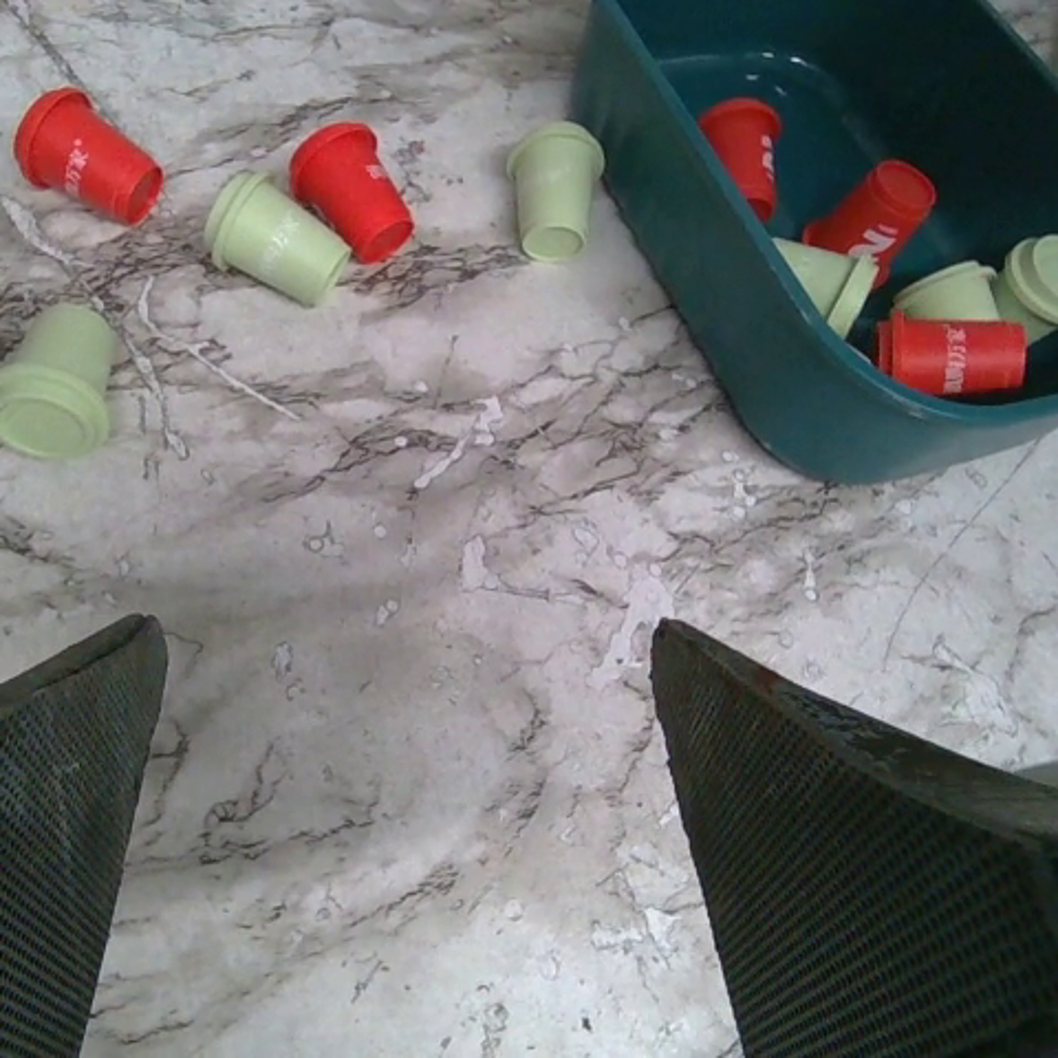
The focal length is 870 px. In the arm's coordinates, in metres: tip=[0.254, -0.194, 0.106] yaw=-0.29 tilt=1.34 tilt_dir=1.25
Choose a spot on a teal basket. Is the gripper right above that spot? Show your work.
Teal basket: pixel (931, 87)
Where the gripper would land: (335, 761)
Error right in the picture: about 0.237 m
Error up in the picture: about 0.278 m
Picture right, in the arm's axes = (cos(yaw), sin(yaw)) = (cos(-0.29), sin(-0.29)) = (0.958, -0.286)
Picture up, in the arm's axes = (-sin(yaw), cos(yaw)) = (0.286, 0.958)
Move = error right * picture right + error up * picture up = 0.237 * (0.958, -0.286) + 0.278 * (0.286, 0.958) = (0.307, 0.199) m
Target = tip + move = (0.254, -0.194) + (0.307, 0.199) = (0.561, 0.005) m
Length of the move = sqrt(0.307^2 + 0.199^2) = 0.366 m
Lined up (within 0.02 m)? 0.366 >= 0.02, so no
